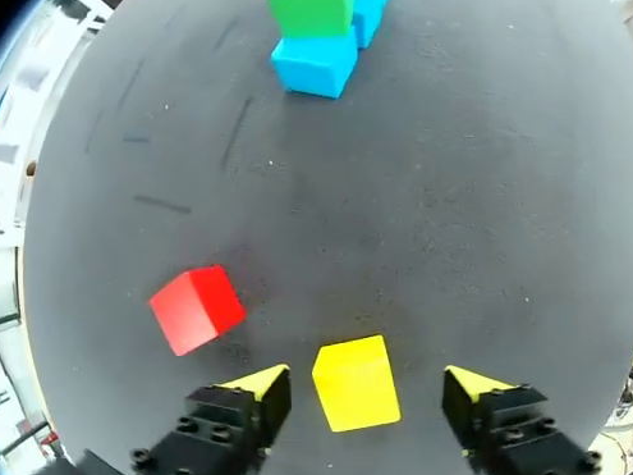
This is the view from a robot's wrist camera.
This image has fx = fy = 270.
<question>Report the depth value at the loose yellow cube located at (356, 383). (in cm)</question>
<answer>8.5</answer>
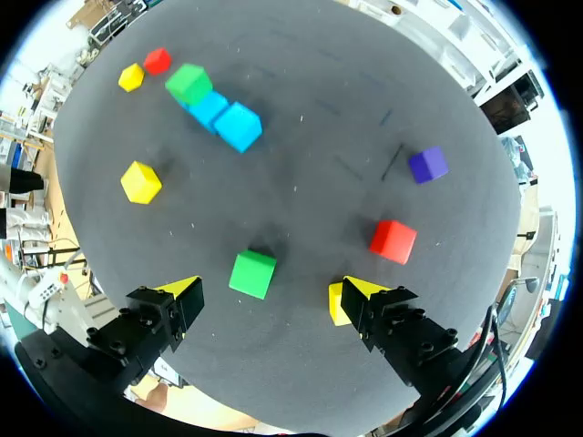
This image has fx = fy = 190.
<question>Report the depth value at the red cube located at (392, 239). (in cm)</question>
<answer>13.9</answer>
